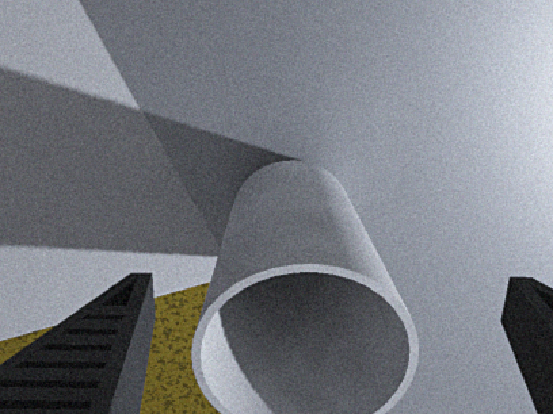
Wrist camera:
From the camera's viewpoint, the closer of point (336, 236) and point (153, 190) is point (336, 236).
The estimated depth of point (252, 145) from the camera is 31.5cm.
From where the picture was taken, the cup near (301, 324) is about 30.6cm away.
